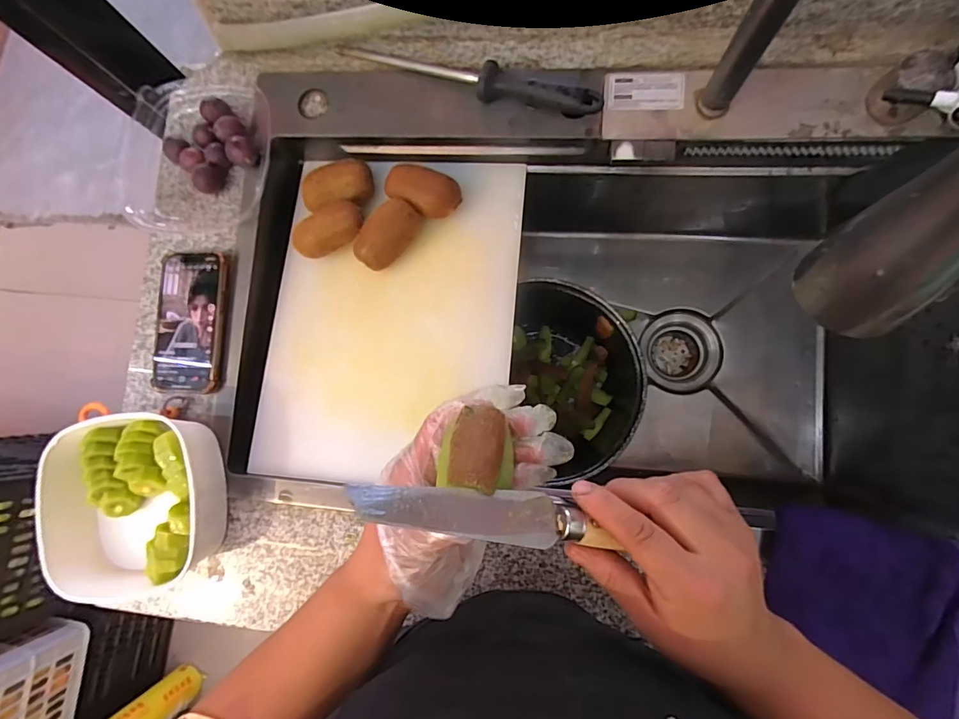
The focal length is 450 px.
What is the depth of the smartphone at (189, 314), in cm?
50.0
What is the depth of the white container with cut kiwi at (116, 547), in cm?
47.2
